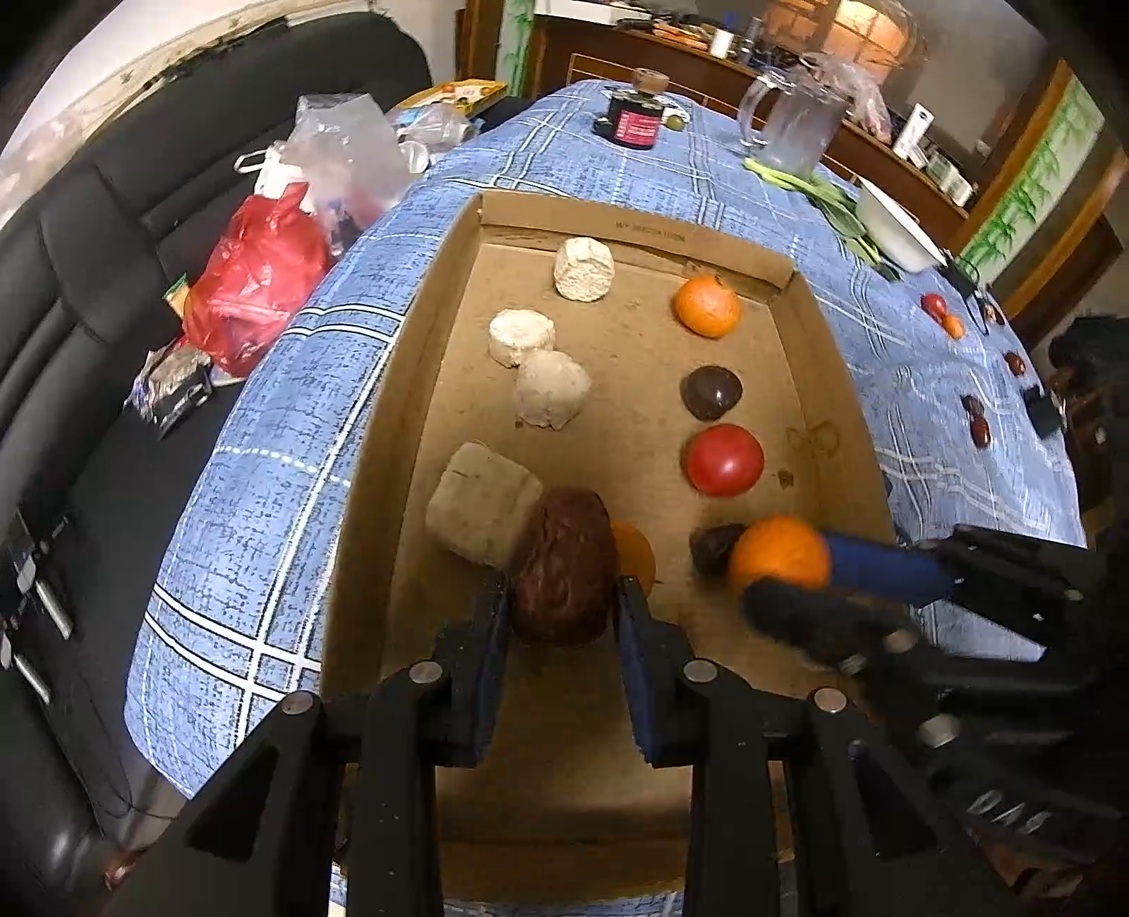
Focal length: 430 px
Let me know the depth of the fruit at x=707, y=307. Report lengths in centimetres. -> 20.5 cm.
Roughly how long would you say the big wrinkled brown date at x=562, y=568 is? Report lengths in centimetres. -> 4.4 cm.
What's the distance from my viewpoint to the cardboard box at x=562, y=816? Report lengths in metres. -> 0.112 m.
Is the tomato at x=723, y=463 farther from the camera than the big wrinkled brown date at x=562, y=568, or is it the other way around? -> The tomato.
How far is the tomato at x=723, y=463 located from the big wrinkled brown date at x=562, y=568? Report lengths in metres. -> 0.084 m.
